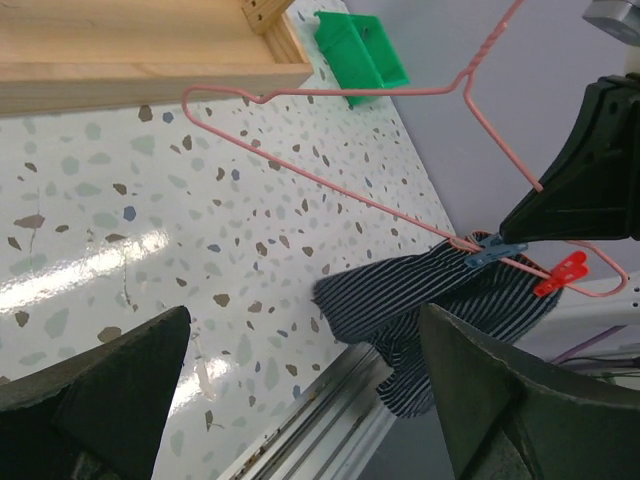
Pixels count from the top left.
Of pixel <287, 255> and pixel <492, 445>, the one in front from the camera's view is pixel <492, 445>.
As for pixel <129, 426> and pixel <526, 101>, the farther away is pixel <526, 101>.
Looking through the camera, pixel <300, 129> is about 61cm away.
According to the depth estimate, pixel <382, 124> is 79cm from the camera.
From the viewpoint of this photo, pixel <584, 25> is 63cm away.
